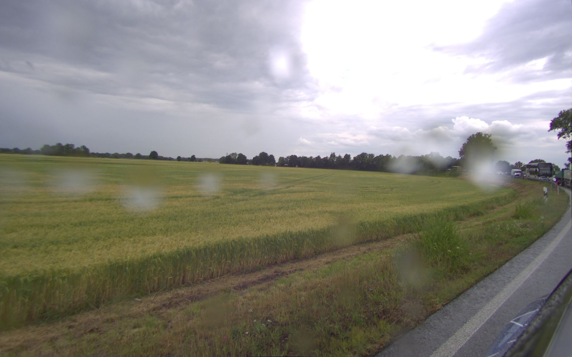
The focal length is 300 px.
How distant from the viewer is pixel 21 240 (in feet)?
22.0

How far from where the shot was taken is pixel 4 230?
25.7 ft

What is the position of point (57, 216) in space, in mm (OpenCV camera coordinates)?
(-7684, 1351, 10139)

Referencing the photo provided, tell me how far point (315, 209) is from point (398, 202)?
740 cm

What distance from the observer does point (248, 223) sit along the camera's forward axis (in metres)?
9.94

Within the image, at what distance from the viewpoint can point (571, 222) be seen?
9.45 meters

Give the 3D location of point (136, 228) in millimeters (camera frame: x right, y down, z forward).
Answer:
(-4198, 1490, 8525)

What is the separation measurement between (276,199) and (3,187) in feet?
59.3

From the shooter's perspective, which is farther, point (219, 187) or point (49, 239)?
point (219, 187)

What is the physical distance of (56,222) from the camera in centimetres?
900

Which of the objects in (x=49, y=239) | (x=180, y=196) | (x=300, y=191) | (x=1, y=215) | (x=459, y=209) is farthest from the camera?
(x=300, y=191)

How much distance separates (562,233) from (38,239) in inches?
517

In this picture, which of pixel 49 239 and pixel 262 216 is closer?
pixel 49 239

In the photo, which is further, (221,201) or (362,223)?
(221,201)

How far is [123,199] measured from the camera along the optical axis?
15845 millimetres

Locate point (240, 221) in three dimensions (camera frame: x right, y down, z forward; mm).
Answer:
(-1441, 1545, 10240)

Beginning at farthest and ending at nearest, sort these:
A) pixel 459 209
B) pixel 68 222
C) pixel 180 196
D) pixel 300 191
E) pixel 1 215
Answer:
pixel 300 191 → pixel 180 196 → pixel 459 209 → pixel 1 215 → pixel 68 222

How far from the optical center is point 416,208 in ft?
47.6

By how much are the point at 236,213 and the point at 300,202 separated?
5655 millimetres

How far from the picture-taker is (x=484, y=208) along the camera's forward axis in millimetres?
19203

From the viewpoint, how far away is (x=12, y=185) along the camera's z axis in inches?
836

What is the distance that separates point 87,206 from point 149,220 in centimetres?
516

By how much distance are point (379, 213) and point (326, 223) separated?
364 cm
